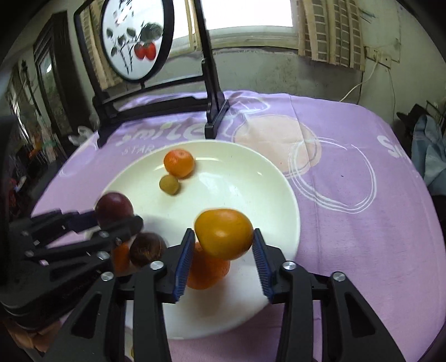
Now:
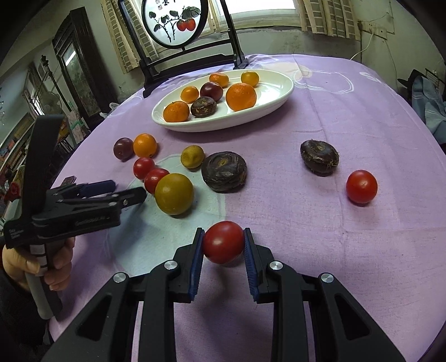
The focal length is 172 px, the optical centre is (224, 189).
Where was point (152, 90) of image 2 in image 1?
[108, 136]
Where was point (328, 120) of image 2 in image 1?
hidden
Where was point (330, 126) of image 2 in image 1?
hidden
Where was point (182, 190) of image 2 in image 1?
out of view
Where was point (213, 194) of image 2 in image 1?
out of view
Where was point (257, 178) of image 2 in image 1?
out of view
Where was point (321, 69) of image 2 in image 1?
[332, 135]
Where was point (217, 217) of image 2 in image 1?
out of view
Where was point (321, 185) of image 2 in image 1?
out of view
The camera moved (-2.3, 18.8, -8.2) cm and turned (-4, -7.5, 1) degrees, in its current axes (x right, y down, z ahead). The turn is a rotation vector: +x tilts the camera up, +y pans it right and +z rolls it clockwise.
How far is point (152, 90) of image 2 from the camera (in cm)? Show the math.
In image 1: (108, 136)
Lens distortion: too large to triangulate
Depth by eye ≈ 52.2 cm
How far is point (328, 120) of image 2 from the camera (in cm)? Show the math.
In image 1: hidden, so can't triangulate
Depth by eye ≈ 19.4 cm
